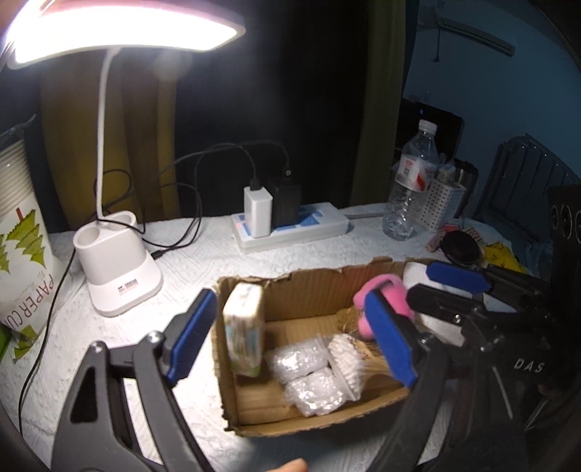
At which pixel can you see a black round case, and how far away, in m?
(461, 247), 0.323 m

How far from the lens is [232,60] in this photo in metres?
0.490

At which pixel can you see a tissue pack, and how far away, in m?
[244,329], 0.136 m

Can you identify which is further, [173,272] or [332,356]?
[173,272]

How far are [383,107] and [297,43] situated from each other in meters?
0.461

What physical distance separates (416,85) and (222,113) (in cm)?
182.1

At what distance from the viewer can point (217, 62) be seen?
46.9 cm

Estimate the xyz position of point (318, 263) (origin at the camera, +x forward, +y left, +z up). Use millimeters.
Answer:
(311, -42, -40)

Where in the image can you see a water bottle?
[410,182]

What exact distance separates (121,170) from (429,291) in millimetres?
463

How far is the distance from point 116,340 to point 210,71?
2.149ft

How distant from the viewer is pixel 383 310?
3.65 inches

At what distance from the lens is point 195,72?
455 mm

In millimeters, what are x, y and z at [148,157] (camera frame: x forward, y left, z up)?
(358, 278, 154)

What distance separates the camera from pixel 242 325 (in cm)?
13.5

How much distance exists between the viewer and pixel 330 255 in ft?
1.082

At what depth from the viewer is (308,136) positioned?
79.3 cm

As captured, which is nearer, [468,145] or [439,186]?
[439,186]

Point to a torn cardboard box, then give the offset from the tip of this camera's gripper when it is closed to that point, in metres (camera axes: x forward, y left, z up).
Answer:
(308, 283), offset (0.074, -0.019, -0.011)

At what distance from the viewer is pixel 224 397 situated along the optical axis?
0.334ft

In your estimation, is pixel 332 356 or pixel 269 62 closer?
pixel 332 356

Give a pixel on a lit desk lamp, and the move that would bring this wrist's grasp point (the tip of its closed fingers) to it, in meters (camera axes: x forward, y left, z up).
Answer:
(116, 269), offset (0.079, 0.209, -0.007)
